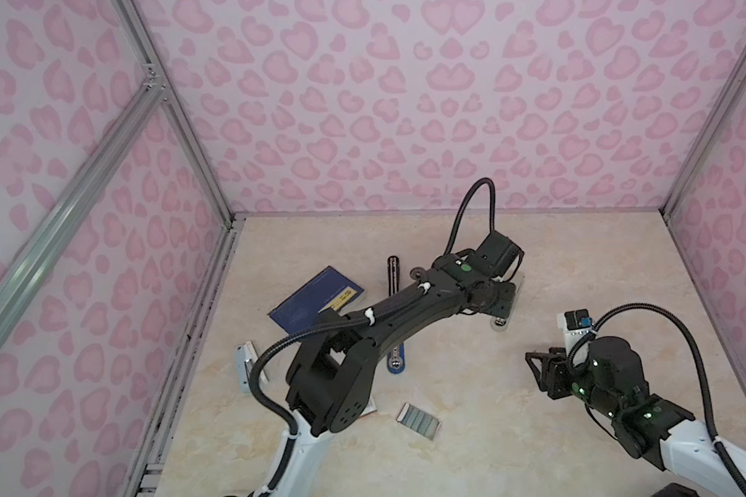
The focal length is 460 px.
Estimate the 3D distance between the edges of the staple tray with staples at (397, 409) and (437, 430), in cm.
8.3
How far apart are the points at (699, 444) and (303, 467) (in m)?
0.490
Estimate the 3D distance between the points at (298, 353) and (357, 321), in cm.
7.9
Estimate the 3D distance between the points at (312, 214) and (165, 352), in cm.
47.8
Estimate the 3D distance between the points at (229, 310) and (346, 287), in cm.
26.6
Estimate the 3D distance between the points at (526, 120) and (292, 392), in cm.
79.0
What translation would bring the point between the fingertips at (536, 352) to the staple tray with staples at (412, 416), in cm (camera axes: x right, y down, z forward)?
-23.2, 12.8, 2.4
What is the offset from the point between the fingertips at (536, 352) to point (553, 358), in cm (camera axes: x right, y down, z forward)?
0.7, -1.0, -8.9
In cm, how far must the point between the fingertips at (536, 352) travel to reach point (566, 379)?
11.1
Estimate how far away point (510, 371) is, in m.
0.949
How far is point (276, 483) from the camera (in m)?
0.600
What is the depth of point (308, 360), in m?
0.554
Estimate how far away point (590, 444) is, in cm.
86.0
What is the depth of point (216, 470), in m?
0.826
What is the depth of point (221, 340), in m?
0.994
